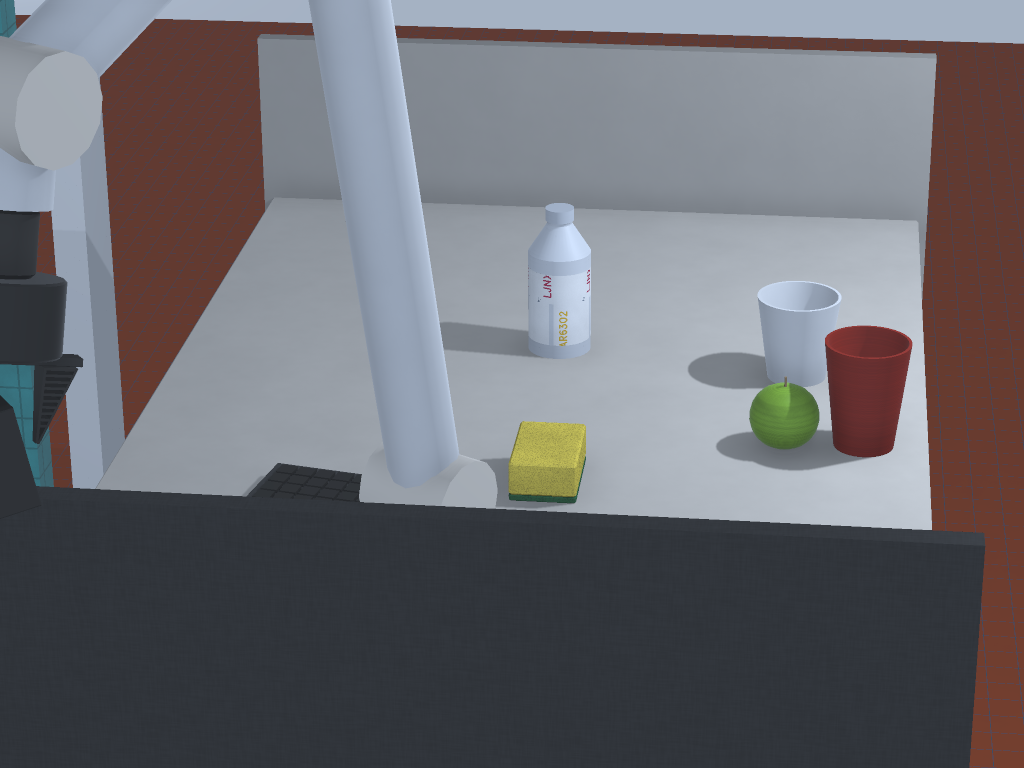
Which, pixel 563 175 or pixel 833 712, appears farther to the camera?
pixel 563 175

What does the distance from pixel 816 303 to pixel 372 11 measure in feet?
3.07

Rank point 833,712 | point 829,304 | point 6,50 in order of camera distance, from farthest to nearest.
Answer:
point 829,304 → point 833,712 → point 6,50

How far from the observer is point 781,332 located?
8.921ft

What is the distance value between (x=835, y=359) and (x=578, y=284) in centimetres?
34.5

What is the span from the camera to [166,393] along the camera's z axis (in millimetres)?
2742

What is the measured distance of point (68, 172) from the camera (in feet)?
12.47

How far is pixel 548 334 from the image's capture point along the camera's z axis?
2.81 meters

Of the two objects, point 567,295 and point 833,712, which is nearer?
point 833,712

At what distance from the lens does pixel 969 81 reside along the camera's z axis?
22.080 feet

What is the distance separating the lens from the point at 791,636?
1881 millimetres

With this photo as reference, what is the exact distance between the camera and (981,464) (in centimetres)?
466.1

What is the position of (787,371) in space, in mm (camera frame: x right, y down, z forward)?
(281, -13, 2740)

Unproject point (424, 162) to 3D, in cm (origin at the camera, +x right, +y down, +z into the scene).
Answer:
(-10.6, -26.8, 324.9)

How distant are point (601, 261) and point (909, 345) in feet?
1.95

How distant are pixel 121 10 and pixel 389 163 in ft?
1.02

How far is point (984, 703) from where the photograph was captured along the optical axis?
3.91 m
